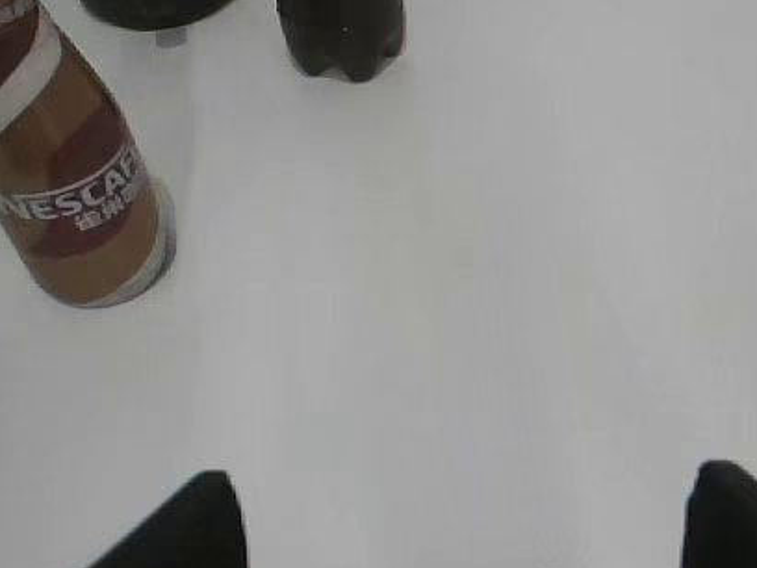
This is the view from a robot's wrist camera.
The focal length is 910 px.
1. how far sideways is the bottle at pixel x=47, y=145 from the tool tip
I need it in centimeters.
left 13 centimeters
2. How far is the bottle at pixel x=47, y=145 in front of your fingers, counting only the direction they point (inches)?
8 inches
